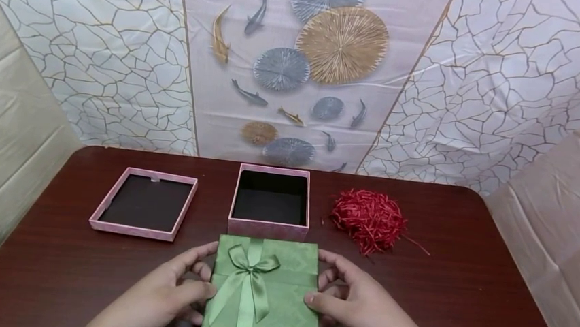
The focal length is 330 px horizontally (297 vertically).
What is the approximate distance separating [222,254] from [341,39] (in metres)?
0.409

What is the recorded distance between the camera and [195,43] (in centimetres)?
53.3

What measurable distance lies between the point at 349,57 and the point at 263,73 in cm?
15.4

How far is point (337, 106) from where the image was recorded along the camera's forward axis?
639 mm

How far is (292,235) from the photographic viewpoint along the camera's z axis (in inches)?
24.53

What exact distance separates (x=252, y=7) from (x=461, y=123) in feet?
1.574

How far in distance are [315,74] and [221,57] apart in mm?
166

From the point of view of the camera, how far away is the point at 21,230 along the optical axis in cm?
63.9

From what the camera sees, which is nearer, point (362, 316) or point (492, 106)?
point (362, 316)

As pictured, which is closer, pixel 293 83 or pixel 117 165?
pixel 293 83

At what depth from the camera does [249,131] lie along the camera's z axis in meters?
0.709

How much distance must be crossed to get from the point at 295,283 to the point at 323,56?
395 millimetres

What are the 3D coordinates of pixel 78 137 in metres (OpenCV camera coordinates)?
(-0.490, -0.068, 0.763)

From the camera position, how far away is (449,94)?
1.945ft

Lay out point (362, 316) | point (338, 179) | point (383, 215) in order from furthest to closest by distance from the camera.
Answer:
point (338, 179) > point (383, 215) > point (362, 316)

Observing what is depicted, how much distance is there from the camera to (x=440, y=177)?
83.9 centimetres

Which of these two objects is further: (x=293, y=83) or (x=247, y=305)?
(x=293, y=83)

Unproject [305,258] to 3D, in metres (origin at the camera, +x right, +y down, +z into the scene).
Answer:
(0.023, 0.154, 0.501)

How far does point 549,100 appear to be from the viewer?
54.8cm

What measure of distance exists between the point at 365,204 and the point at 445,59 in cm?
34.3

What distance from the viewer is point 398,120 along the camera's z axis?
0.667m

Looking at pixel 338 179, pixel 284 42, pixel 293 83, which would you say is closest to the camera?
pixel 284 42

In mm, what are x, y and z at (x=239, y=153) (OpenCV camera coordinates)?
(-120, -26, 779)
